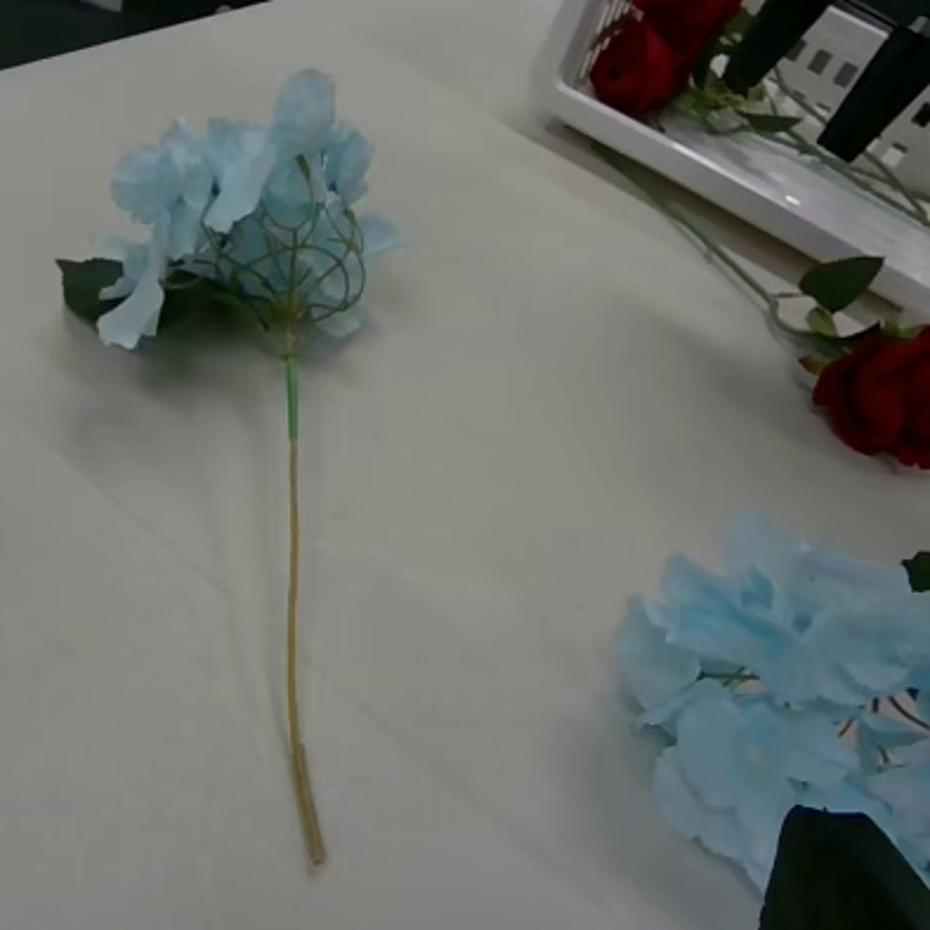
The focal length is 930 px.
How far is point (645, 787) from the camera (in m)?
0.343
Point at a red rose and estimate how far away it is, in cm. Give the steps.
Pixel: (883, 393)
Opposite edges: (870, 333), (870, 454)
Apparent size = 454 − 333 = 121 px
Real size ≈ 6.9 cm
Distance = focal length × real size / apparent size = 930 × 6.9 / 121 = 53.0 cm
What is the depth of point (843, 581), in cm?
29.3
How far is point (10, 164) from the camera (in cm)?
50.6
